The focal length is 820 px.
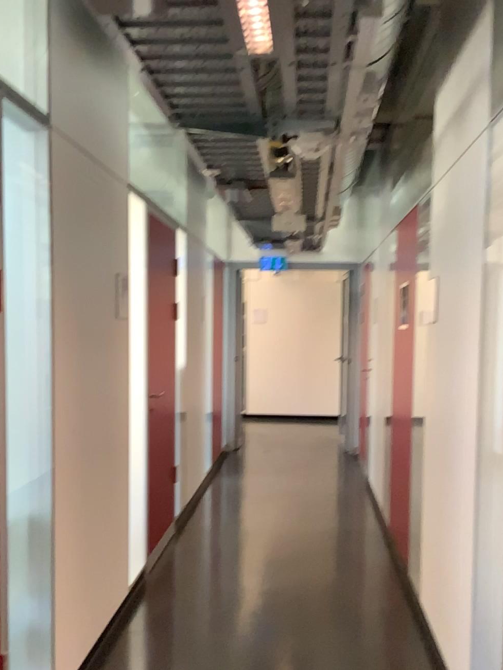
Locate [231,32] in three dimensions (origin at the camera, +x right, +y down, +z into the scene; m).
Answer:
(-0.05, -0.80, 2.23)

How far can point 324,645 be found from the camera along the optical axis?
3.67 meters

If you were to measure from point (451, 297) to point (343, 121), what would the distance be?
83cm

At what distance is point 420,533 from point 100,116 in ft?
8.46

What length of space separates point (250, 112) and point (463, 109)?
0.83 metres

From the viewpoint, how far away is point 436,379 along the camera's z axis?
3632 millimetres

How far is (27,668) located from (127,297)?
6.28 ft

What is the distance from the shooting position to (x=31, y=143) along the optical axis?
2.75 metres

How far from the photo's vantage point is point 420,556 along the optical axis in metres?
4.11

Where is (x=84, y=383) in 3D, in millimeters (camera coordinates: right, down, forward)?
(-693, 201, 3430)

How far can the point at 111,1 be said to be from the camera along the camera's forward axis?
2021 millimetres

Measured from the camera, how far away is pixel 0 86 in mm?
2472

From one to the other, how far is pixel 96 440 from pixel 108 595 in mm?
805

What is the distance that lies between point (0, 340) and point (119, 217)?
168 cm

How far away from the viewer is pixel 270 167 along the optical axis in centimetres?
458

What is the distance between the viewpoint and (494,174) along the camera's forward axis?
2.69 m

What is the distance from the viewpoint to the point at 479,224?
2.90 m

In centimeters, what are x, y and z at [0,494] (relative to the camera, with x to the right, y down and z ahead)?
(-74, 47, 241)
